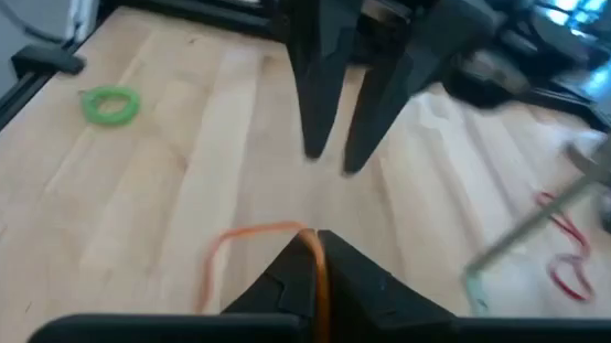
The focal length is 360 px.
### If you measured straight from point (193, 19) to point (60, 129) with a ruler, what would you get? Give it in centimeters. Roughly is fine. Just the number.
27

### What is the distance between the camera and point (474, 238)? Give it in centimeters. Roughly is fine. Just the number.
33

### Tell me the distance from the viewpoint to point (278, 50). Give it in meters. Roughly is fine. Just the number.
0.49

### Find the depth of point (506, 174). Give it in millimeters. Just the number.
425

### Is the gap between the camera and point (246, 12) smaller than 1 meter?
Yes

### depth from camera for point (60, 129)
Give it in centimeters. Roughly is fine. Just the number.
29

